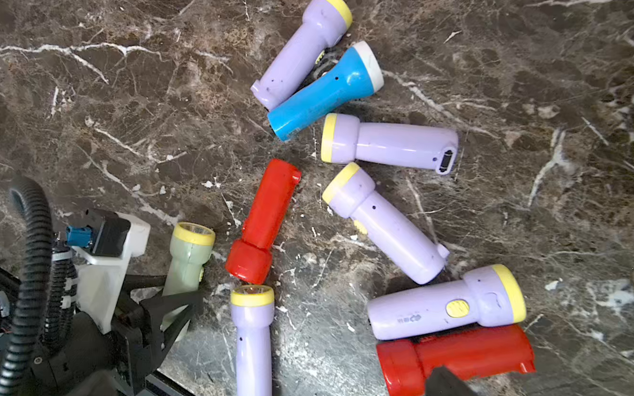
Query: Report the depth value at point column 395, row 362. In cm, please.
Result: 28.9 centimeters
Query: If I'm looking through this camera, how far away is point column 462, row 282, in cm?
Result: 29.8 centimeters
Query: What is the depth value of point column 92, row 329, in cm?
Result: 23.7 centimeters
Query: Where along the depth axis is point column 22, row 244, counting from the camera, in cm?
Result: 39.6 centimeters
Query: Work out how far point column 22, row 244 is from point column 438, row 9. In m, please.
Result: 0.594 meters
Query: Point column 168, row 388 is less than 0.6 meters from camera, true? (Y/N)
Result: Y
